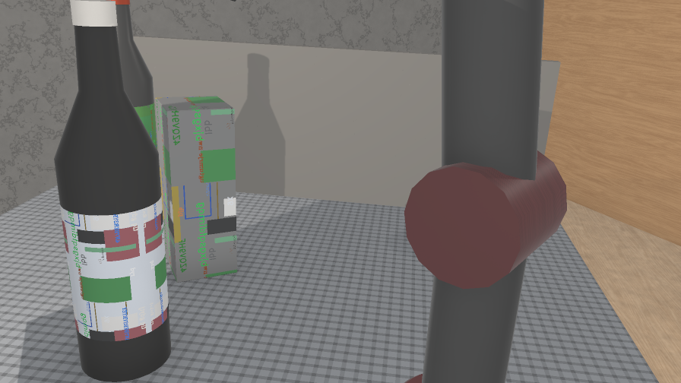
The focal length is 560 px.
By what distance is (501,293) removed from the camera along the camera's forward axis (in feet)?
1.132

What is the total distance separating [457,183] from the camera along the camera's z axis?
319 mm

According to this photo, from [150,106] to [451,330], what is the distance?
0.597 m

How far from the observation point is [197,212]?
24.10 inches

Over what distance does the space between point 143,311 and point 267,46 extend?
0.675 metres

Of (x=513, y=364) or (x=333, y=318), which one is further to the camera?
(x=333, y=318)

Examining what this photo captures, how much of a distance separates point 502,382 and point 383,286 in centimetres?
27.3

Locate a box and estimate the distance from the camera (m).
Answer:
[197, 185], 0.602 m

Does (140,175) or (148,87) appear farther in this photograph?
(148,87)

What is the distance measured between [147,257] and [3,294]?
249 millimetres

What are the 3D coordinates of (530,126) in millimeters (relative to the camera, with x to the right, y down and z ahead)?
(107, -37, 319)

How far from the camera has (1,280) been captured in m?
0.616

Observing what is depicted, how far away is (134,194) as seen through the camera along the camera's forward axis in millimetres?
427

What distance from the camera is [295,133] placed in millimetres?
1077

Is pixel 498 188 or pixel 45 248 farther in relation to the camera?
pixel 45 248

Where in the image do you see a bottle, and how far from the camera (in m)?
(112,212), 0.421 m

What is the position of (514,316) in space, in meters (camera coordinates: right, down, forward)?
(0.112, 0.080, 0.361)

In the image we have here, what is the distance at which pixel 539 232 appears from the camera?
12.84 inches

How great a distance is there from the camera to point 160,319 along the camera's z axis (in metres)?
0.480
